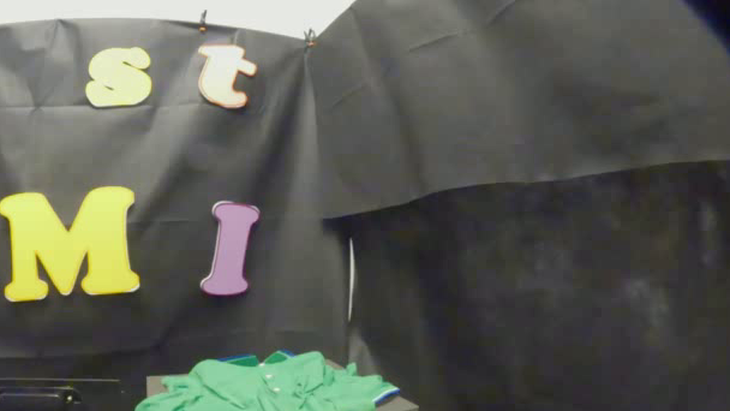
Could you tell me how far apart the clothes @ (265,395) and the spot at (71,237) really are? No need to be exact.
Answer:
Around 27 in.
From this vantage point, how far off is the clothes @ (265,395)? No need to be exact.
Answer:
Around 18 in.
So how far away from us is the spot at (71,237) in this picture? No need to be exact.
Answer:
Around 30 in.
